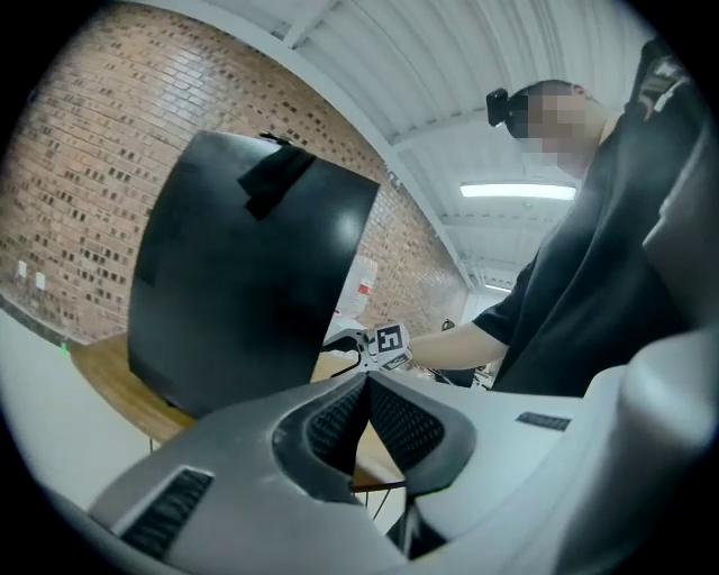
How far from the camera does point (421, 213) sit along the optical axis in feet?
7.75

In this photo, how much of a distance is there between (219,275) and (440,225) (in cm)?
330.1

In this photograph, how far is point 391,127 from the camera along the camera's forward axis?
1.58 meters

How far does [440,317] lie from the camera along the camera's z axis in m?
3.86

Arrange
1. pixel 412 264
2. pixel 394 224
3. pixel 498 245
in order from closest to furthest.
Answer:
pixel 394 224 < pixel 412 264 < pixel 498 245

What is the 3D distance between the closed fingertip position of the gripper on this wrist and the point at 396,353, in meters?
0.24

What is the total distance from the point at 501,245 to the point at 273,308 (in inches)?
166.37

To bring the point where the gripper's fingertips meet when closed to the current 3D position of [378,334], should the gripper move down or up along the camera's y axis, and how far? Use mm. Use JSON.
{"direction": "down", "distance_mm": 59}

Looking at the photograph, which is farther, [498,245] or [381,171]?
[498,245]

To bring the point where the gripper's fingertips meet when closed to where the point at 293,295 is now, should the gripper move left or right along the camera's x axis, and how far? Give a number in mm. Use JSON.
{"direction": "left", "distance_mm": 99}

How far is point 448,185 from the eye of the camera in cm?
217.5

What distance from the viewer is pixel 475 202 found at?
7.436 feet

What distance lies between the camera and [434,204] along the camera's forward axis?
108.79 inches

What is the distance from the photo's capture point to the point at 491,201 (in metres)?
2.07

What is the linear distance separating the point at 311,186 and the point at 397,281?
210.2 centimetres

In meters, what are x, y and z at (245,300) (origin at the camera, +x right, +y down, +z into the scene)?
(-0.154, 0.021, 0.195)

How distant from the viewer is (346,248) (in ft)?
0.75

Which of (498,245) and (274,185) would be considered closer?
(274,185)

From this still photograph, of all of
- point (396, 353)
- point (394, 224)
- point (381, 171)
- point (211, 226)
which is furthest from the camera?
point (394, 224)

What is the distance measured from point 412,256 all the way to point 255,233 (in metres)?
2.39

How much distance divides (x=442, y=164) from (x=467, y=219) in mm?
1247

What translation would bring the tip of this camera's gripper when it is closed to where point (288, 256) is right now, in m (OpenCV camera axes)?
(-0.106, -0.089, 0.098)

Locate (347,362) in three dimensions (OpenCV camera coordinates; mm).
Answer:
(-77, 390, 797)

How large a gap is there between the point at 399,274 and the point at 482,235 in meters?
2.27

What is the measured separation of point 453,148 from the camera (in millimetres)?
1541

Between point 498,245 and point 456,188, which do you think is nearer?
point 456,188

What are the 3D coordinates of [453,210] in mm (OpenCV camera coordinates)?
(1617, -1323, 2702)
